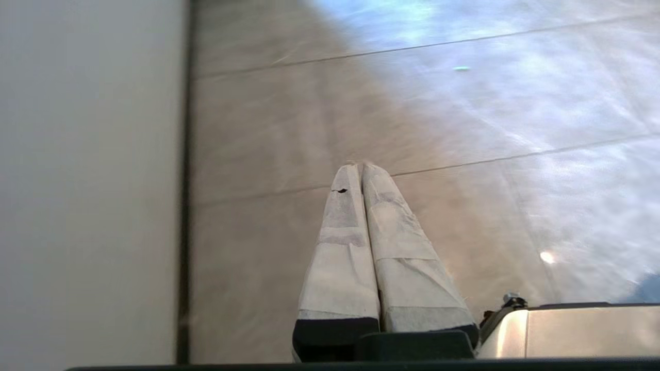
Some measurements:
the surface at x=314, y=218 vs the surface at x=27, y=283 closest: the surface at x=27, y=283
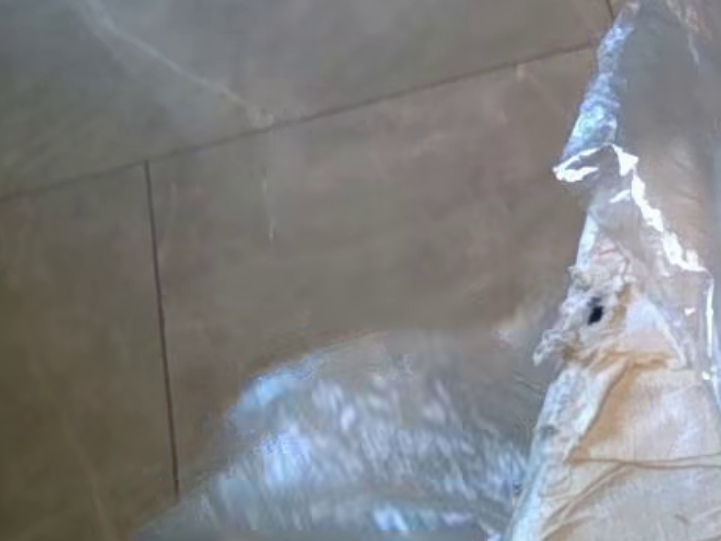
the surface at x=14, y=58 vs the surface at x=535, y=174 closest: the surface at x=535, y=174
